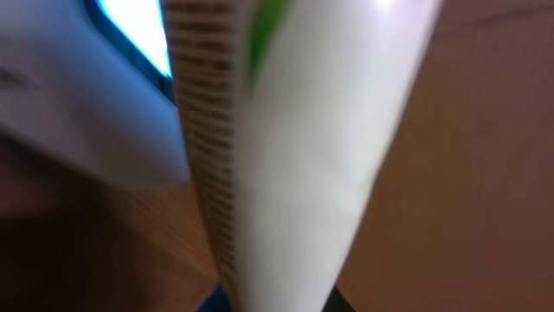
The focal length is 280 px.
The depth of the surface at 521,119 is 215 millimeters.
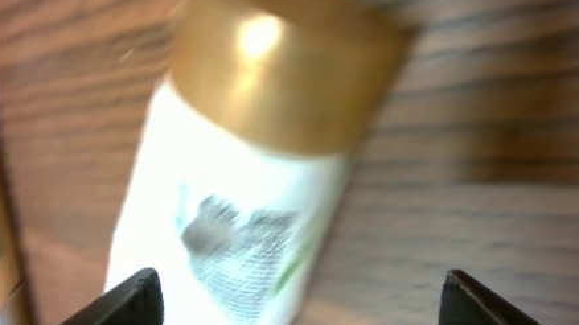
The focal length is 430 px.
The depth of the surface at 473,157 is 113 millimeters.
